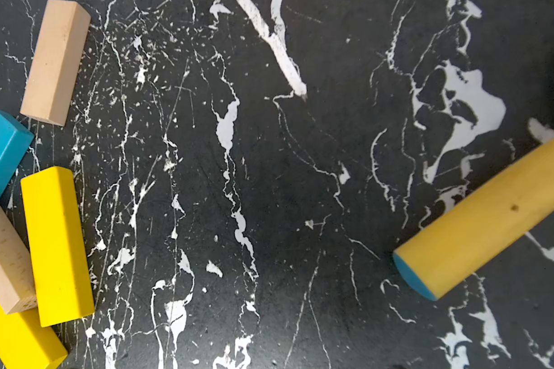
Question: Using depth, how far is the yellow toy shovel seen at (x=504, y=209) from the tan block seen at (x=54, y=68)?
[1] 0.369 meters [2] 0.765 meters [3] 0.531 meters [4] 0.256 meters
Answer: 4

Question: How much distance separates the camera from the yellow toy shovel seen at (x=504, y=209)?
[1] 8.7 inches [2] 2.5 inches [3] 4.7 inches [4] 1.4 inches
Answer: 3

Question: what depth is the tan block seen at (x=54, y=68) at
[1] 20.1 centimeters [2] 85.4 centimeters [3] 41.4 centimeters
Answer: 1

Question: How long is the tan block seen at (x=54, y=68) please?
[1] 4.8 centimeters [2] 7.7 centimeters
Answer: 2

